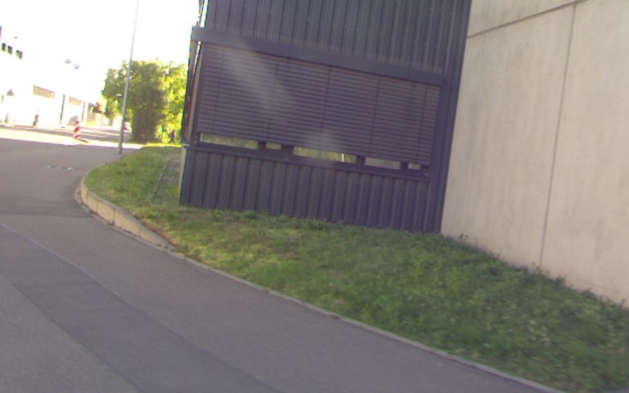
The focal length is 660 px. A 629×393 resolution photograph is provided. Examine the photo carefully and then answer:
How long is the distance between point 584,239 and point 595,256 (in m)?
0.28

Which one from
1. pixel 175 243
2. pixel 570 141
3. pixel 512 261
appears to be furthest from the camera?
pixel 512 261

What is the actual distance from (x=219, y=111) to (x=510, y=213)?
188 inches

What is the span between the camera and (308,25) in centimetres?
1083

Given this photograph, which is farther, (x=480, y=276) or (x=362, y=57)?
(x=362, y=57)

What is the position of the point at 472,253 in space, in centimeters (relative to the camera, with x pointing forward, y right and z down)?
(959, 235, 83)

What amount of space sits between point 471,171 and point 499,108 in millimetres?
1228

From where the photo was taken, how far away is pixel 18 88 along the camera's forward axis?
2795 inches

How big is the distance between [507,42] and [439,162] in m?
2.54

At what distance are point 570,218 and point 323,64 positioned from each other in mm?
4869

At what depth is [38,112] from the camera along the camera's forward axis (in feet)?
220

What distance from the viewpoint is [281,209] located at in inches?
434

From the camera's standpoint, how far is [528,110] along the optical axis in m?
8.93

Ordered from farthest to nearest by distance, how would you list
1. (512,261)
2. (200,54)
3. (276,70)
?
(200,54) > (276,70) > (512,261)

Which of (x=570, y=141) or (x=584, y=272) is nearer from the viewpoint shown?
(x=584, y=272)

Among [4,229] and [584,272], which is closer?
[584,272]

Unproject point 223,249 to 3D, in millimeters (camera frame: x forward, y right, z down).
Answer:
(8072, -1060, 592)

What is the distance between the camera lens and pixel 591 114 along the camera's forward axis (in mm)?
7456

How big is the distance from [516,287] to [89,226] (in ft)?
19.1

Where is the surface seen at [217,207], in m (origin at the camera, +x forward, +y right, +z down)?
(10.82, -1.53, 0.16)

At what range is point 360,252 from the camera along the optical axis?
837cm

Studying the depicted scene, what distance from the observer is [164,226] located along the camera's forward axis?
9048 mm

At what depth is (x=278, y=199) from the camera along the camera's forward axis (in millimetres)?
10999
